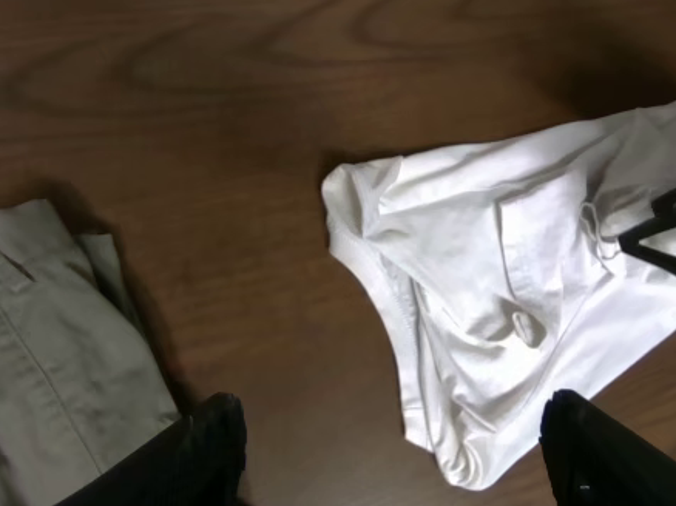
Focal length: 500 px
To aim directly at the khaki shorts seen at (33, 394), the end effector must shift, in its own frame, down.
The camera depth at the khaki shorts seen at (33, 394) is 10.5 inches.
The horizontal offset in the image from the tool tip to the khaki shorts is 7.6 inches to the left.
